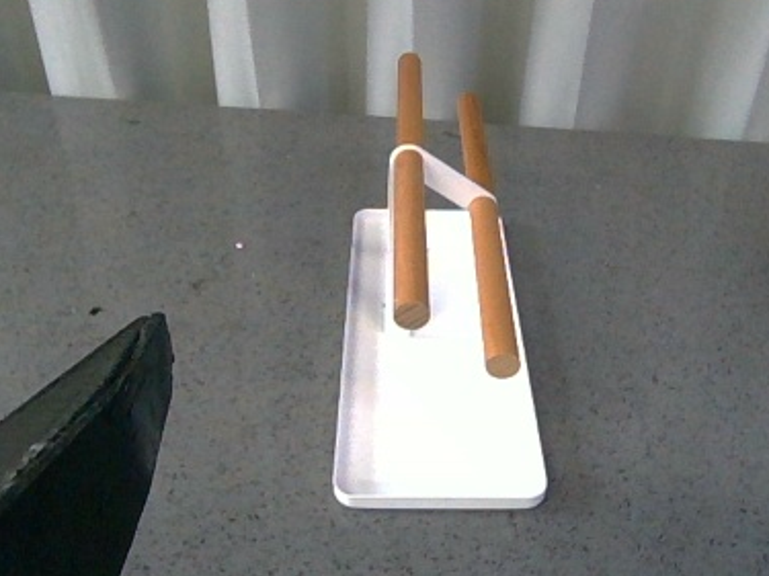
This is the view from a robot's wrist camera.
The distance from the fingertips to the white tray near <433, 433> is 35.5 centimeters.
